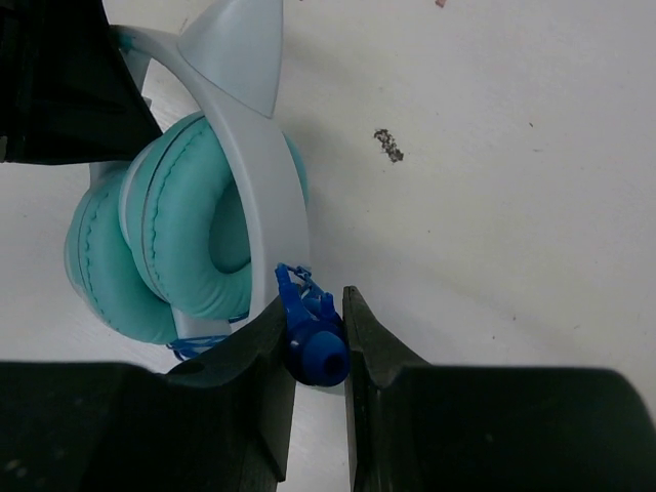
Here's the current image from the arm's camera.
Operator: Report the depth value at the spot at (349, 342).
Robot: 0.091 m
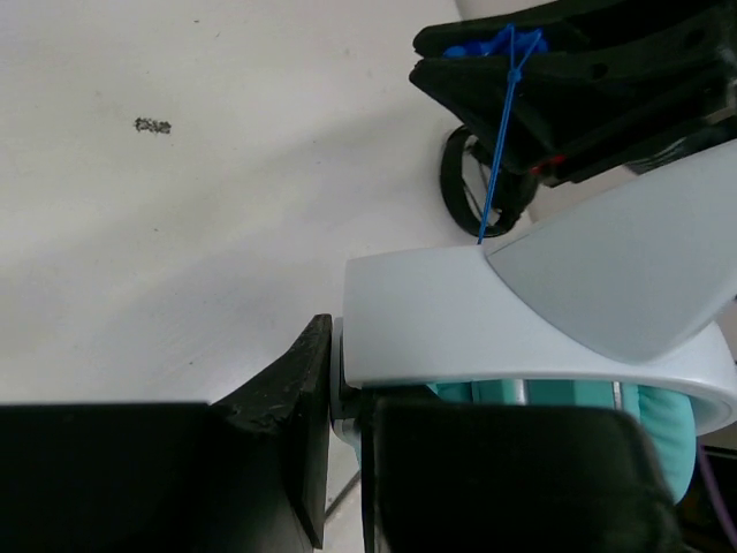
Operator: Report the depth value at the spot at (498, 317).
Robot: 0.089 m
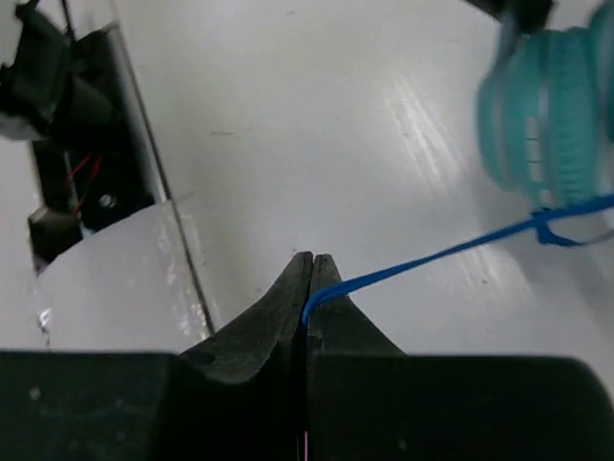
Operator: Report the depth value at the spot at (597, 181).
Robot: 0.230 m
